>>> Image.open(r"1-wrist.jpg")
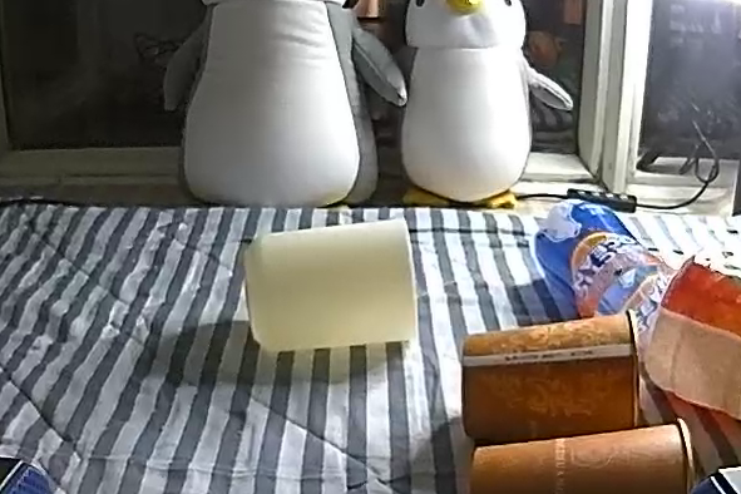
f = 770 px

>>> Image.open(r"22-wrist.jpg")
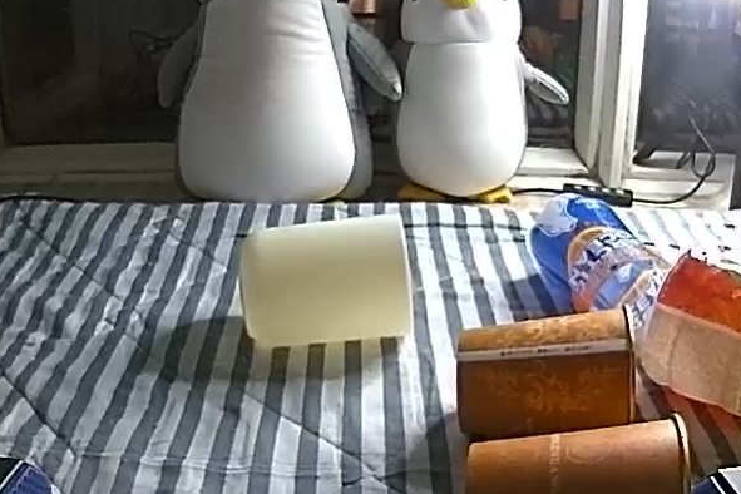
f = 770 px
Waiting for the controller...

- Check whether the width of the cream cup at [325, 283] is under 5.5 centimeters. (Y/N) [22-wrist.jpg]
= N
